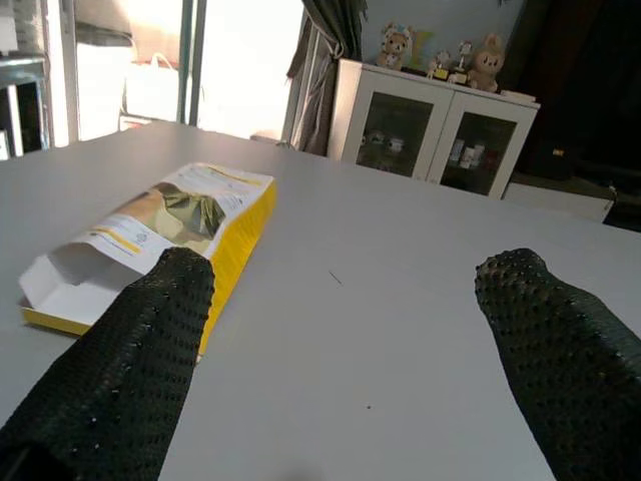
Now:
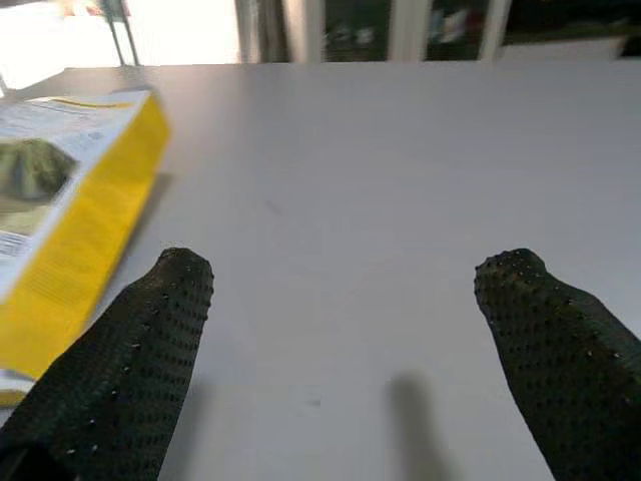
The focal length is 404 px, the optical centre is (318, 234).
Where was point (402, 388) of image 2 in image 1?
[428, 411]
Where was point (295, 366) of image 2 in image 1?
[361, 383]
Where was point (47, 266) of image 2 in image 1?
hidden
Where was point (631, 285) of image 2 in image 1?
hidden
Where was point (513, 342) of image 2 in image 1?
on the gripper
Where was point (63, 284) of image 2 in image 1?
hidden
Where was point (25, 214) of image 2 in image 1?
[198, 243]
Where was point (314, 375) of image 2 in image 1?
[374, 391]
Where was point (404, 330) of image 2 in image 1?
[430, 378]
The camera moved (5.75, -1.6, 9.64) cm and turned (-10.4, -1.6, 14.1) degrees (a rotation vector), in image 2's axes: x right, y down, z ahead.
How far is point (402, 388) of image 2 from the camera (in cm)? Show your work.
In image 1: (428, 411)
Lens distortion: small
Corrected for the turn = (428, 411) rotated by (10.4, 1.6, -14.1) degrees = (463, 300)
Disparity in y = 300 - 388 = -88 px
Pixels from centre = 300 - 234 = 66 px
Depth = (focal length * move down - pixels from centre * move ahead) / disparity = (404 * (-1.6) - 66 * 9.64) / (-88) = (-646.4 - 636.24) / (-88) = -1282.64 / (-88) = 14.6 cm
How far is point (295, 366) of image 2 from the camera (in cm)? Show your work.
In image 1: (361, 383)
Lens distortion: small
Corrected for the turn = (361, 383) rotated by (10.4, 1.6, -14.1) degrees = (395, 290)
Disparity in x = 395 - 295 = 100 px
Pixels from centre = 395 - 318 = 77 px
Depth = (focal length * move right - pixels from centre * move ahead) / disparity = (404 * 5.75 - 77 * 9.64) / 100 = (2323 - 742.28) / 100 = 1580.72 / 100 = 15.8 cm
